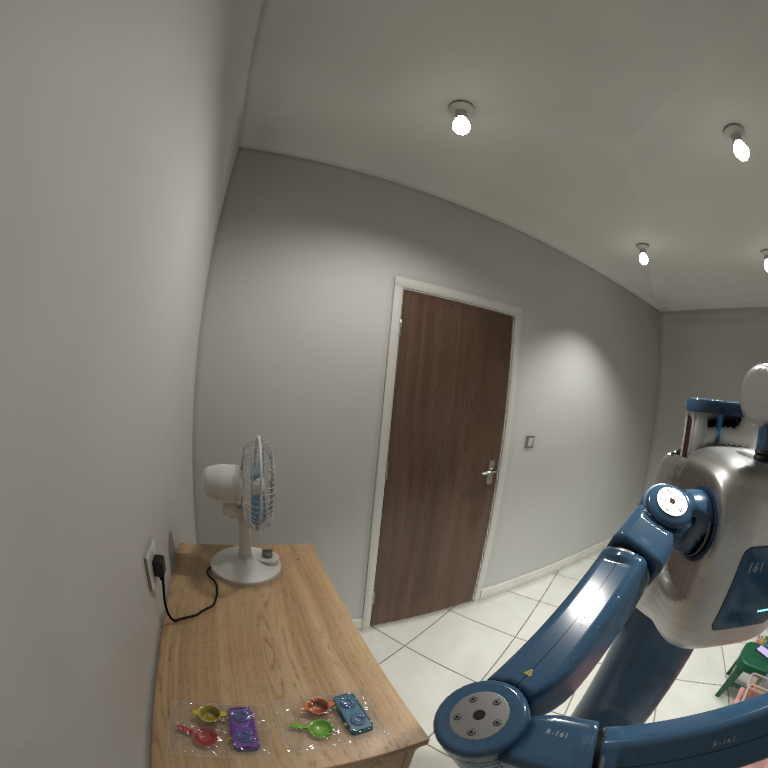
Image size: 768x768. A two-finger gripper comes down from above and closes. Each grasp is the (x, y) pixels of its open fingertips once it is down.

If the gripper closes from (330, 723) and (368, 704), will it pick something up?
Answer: Yes

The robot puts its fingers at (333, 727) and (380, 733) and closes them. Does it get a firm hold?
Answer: No

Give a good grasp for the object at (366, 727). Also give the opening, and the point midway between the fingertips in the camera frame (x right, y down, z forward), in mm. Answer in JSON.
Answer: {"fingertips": [[331, 721], [367, 708]], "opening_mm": 72, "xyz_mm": [-58, 571, 411]}

